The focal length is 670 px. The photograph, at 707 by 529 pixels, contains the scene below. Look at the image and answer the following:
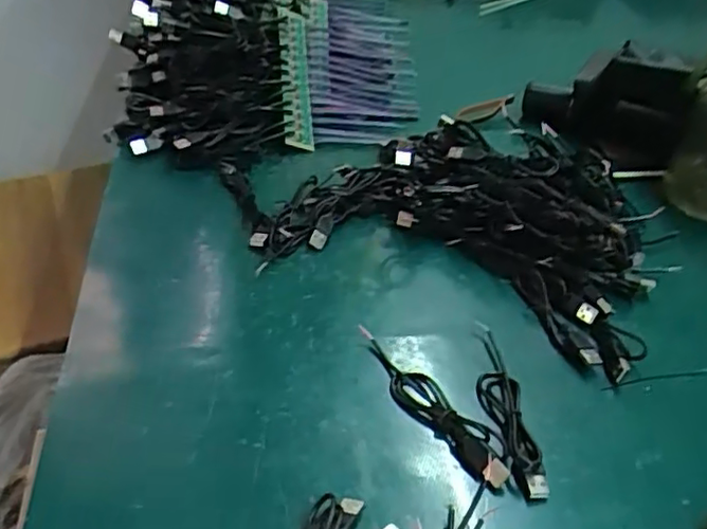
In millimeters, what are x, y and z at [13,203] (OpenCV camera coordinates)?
(-457, -82, 905)

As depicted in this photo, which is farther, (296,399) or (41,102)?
(41,102)

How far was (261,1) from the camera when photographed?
69.2 cm

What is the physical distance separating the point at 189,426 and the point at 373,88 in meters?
0.448

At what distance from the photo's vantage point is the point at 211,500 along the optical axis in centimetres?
36.0

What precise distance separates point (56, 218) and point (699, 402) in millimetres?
765

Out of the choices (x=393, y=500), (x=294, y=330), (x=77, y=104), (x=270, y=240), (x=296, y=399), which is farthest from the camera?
(x=77, y=104)

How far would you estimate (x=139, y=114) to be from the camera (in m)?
0.641

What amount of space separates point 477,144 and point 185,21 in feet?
1.006

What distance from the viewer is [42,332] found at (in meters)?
0.729

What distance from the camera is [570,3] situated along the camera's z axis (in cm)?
100.8

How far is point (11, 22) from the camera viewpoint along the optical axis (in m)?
1.139

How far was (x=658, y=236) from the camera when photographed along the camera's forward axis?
56.3cm

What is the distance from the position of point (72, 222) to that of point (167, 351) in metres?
0.494

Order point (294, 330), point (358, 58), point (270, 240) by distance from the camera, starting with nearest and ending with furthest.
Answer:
point (294, 330), point (270, 240), point (358, 58)

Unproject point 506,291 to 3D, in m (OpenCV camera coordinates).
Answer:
(0.118, 0.021, 0.518)

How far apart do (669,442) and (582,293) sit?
12.4 centimetres

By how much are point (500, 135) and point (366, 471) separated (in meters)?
0.446

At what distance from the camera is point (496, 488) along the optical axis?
0.380m

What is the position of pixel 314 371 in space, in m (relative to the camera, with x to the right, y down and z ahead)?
(-0.025, 0.070, 0.440)

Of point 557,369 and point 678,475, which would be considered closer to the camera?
point 678,475

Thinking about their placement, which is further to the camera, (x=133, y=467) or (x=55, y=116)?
(x=55, y=116)

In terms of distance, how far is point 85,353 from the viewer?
436 mm
